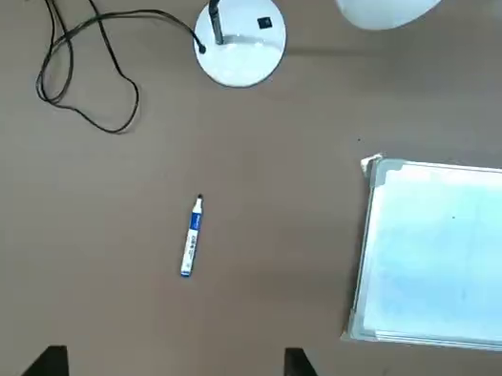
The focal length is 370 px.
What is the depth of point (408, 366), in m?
0.623
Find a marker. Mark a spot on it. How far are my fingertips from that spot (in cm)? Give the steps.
Where the fingertips would meet: at (178, 353), depth ≈ 15.6 cm
Marker: at (198, 211), depth ≈ 59.5 cm
Ahead = object depth − fingertip depth = 59.5 − 15.6 = 43.9 cm
Right of the fingertips ≈ 0.8 cm
Down from the fingertips ≈ -8.6 cm
Total distance = √(ahead² + right² + down²) = √(43.9² + 0.8² + (-8.6)²) = 44.7 cm
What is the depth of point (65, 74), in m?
0.585
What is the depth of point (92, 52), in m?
0.579
